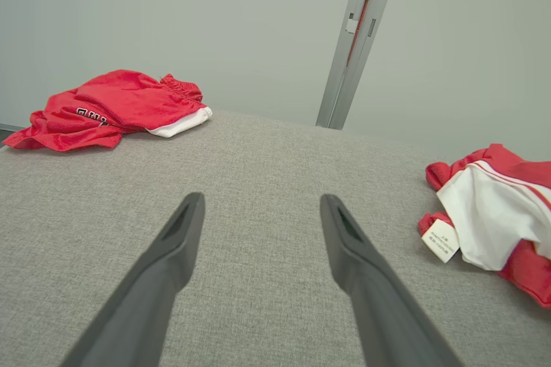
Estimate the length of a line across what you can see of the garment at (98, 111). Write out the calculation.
Actual size ≈ 23.4 cm
Endpoints: (31, 124), (200, 92)
Apparent size = √((200 − 31)² + (124 − 92)²) = 172 px
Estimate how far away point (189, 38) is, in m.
0.674
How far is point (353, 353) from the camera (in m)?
0.171
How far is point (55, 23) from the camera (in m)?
0.686
